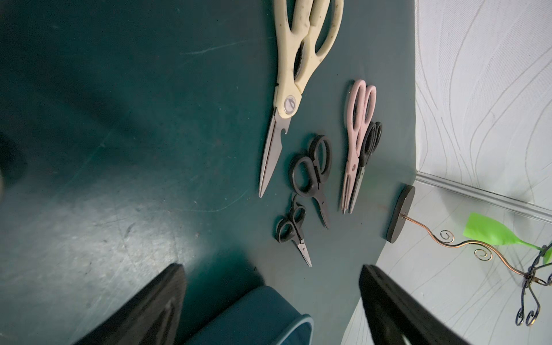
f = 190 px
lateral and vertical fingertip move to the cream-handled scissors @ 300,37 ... Right: 2.1 cm; up: 10.6 cm.
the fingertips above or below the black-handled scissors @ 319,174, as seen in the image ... Below.
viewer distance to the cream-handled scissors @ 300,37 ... 15.7 cm.
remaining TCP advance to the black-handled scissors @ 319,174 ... 14.8 cm.
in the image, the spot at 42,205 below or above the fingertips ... Above.
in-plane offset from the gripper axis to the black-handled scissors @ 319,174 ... Right: 5.6 cm; down: 2.6 cm.
